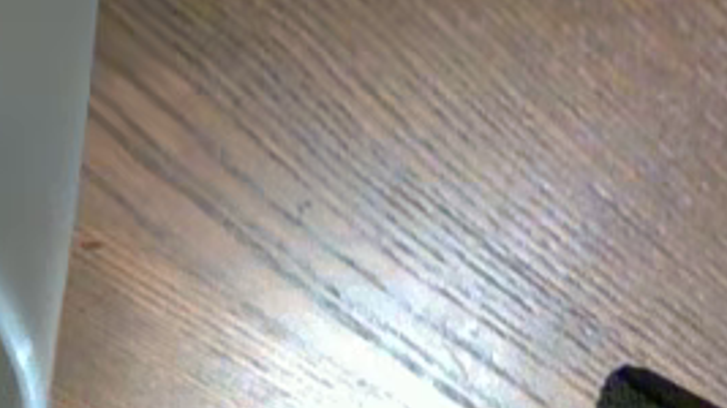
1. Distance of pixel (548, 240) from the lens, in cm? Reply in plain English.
The camera is separated from pixel (548, 240) by 17.9 cm.
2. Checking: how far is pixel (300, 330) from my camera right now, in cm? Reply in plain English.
Pixel (300, 330) appears at a camera distance of 18.9 cm.
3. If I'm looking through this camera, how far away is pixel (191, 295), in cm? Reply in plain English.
Pixel (191, 295) lies at roughly 18.1 cm from the camera.
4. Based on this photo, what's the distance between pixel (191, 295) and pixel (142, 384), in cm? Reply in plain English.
In the real scene, pixel (191, 295) and pixel (142, 384) are separated by 2.9 cm, point to point.
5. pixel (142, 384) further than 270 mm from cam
No
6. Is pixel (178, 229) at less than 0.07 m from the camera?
No
